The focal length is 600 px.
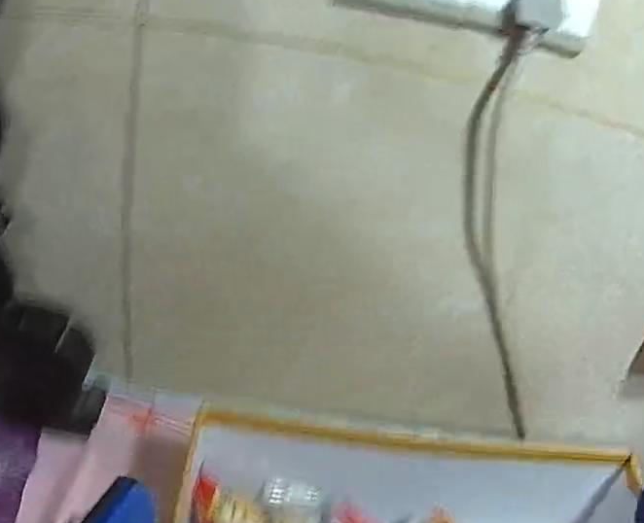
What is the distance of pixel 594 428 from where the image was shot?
566 millimetres

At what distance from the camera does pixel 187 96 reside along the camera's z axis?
406mm

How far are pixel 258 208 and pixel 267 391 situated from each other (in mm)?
186

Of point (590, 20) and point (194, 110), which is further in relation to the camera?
point (194, 110)

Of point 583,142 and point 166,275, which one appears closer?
point 583,142

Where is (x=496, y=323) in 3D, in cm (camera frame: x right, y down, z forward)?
(15.0, 5.2, 49.7)

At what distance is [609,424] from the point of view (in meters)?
0.561

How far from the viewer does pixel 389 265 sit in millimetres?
471

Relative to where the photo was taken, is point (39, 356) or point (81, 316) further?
point (81, 316)

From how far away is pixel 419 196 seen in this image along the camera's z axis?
44.0 centimetres

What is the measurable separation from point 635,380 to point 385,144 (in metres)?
0.351

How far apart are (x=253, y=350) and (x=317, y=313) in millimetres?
71

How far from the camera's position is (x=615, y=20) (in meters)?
0.360

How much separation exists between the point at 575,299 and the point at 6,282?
459mm

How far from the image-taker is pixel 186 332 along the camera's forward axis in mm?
513

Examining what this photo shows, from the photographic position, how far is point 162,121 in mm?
416

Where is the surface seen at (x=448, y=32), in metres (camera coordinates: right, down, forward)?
(0.082, -0.155, 0.375)

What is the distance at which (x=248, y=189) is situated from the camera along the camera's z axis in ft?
1.448

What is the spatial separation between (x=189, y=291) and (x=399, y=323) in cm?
17.9

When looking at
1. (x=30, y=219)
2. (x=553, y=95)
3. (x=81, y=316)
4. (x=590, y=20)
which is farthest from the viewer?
(x=81, y=316)

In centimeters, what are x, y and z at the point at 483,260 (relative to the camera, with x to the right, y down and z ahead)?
(12.9, -0.2, 46.6)

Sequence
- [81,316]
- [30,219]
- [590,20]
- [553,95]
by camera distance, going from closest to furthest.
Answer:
[590,20] → [553,95] → [30,219] → [81,316]

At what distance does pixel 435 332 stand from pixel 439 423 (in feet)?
0.374
